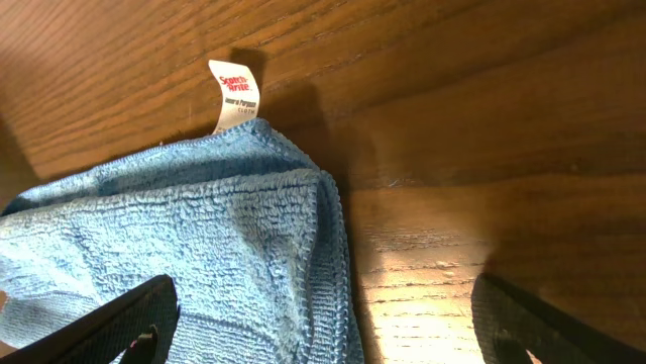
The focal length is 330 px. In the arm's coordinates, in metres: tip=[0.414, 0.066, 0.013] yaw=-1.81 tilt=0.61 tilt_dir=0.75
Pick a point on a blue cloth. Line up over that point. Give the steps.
Blue cloth: at (209, 210)
Where the gripper would land: (344, 280)
Gap right in the image ≈ -0.048 m
Gap up in the image ≈ 0.020 m
Image right, in the arm's axes = (cos(yaw), sin(yaw)) = (cos(-1.81), sin(-1.81)) = (-0.237, -0.972)
Image up, in the arm's axes = (-sin(yaw), cos(yaw)) = (0.972, -0.237)
Move = gap right · image right + gap up · image up = -0.048 · (-0.237, -0.972) + 0.020 · (0.972, -0.237) = (0.031, 0.042) m
New position = tip + move = (0.414, 0.066) + (0.031, 0.042) = (0.445, 0.108) m
Length of the move = √(0.031² + 0.042²) = 0.052 m
Already lined up (within 0.02 m)? 0.052 ≥ 0.02, so no
